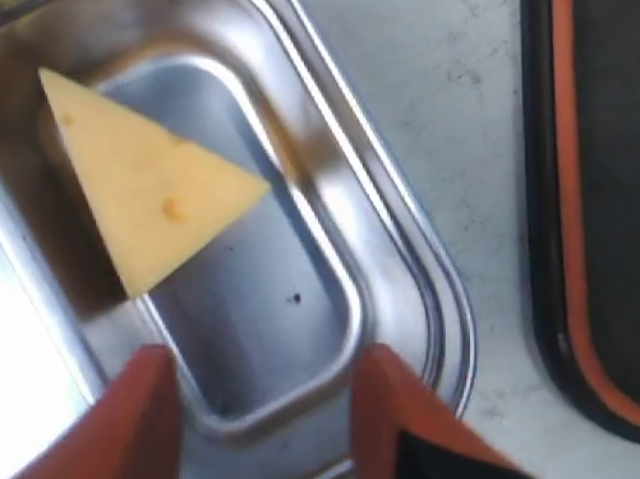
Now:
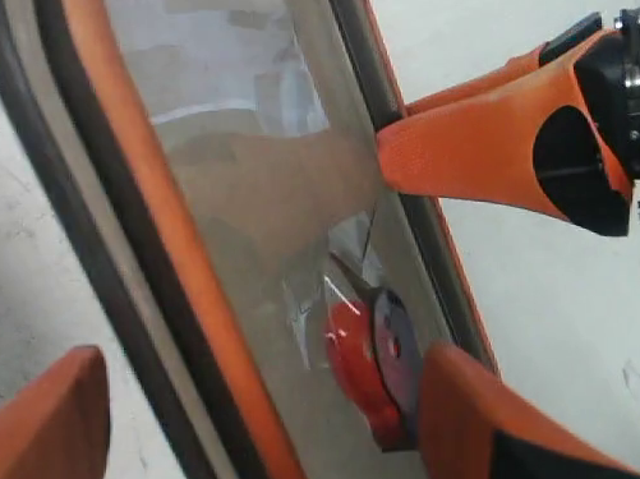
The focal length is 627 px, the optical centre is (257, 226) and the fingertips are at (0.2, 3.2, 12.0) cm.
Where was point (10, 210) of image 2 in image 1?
[452, 43]
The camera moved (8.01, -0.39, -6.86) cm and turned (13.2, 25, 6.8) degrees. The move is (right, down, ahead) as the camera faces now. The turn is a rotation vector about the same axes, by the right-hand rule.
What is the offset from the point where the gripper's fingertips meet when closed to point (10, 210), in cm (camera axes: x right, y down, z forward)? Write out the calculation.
In image 1: (452, 43)
Lens distortion: small
Corrected for the turn = (452, 43) rotated by (-13.2, -25, -6.8) degrees = (156, 193)
Disparity in x = 156 - 10 = 146 px
Pixels from centre = 156 - 257 = -101 px
Depth = (focal length * move right - pixels from centre * move ahead) / disparity = (627 * 8.01 - (-101) * (-6.86)) / 146 = (5022.27 - 692.86) / 146 = 4329.41 / 146 = 29.7 cm
Right of the camera = (x - centre x) * depth / focal length = (10 - 257) * 29.7 / 627 = -11.7 cm
Down from the camera = (y - centre y) * depth / focal length = (210 - 226) * 29.7 / 627 = -0.8 cm
From the fingertips = (right, down, depth) - fingertips = (-11.7, -0.8, 29.7) - (0.2, 3.2, 12.0) = (-11.9, -4.0, 17.7) cm
Is that point where the fingertips would close? no
